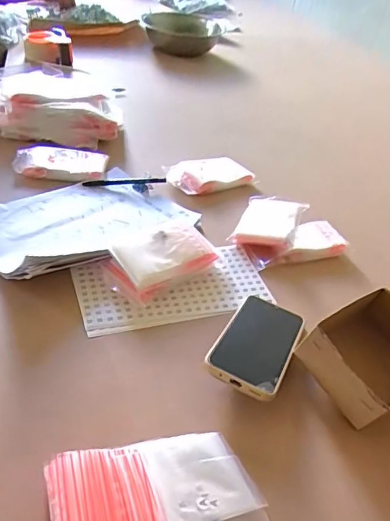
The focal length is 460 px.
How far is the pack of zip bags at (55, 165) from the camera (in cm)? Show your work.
Edge pixels: (14, 159), (106, 167)
Actual size ≈ 16.0 cm
Size in pixels = √((106 - 14)² + (167 - 159)²) = 92 px
Depth = focal length · actual size / size in pixels = 460 · 16.0 / 92 = 80.0 cm
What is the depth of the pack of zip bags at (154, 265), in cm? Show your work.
Edge pixels: (115, 283), (206, 238)
Actual size ≈ 13.5 cm
Size in pixels = √((206 - 115)² + (283 - 238)²) = 102 px
Depth = focal length · actual size / size in pixels = 460 · 13.5 / 102 = 60.9 cm
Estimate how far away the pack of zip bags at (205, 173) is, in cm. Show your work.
Edge pixels: (166, 181), (253, 173)
Actual size ≈ 15.6 cm
Size in pixels = √((253 - 166)² + (181 - 173)²) = 87 px
Depth = focal length · actual size / size in pixels = 460 · 15.6 / 87 = 82.5 cm
